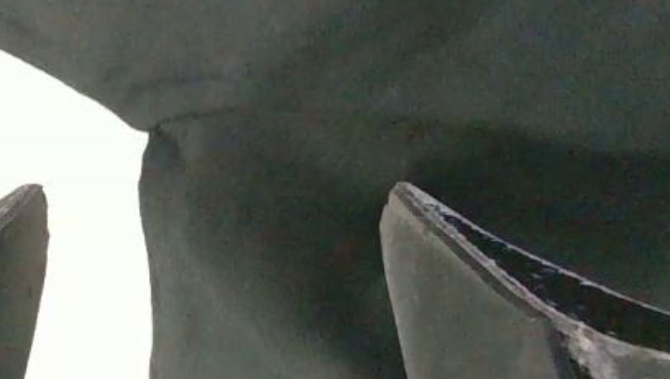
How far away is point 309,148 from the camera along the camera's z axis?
0.512 feet

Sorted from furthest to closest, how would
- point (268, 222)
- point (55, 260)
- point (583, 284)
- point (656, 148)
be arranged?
point (55, 260), point (268, 222), point (656, 148), point (583, 284)

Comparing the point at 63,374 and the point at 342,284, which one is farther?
the point at 63,374

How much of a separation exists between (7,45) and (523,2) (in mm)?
122

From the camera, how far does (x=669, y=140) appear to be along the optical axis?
0.463ft

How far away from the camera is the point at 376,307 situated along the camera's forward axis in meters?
0.164

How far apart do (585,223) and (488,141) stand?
2.4cm

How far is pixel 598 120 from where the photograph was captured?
0.143 metres

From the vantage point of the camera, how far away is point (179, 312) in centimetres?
17.7

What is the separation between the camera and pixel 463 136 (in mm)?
149

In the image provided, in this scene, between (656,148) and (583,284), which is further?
(656,148)

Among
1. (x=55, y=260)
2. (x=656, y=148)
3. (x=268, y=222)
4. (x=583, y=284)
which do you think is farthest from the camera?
(x=55, y=260)

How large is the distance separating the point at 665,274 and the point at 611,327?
74mm

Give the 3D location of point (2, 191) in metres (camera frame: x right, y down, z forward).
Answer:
(-0.090, 0.001, 0.182)

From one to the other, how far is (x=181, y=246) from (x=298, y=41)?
0.192 feet

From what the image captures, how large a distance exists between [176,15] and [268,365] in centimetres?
8.5

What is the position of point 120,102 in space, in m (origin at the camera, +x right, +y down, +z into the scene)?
(-0.052, -0.021, 0.165)

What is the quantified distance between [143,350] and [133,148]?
0.054 metres

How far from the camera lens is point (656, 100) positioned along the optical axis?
0.140m

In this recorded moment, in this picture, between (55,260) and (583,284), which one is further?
(55,260)

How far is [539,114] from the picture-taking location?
0.475 feet

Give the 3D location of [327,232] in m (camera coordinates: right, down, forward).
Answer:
(-0.002, 0.009, 0.160)

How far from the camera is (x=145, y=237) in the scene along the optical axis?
6.91 inches
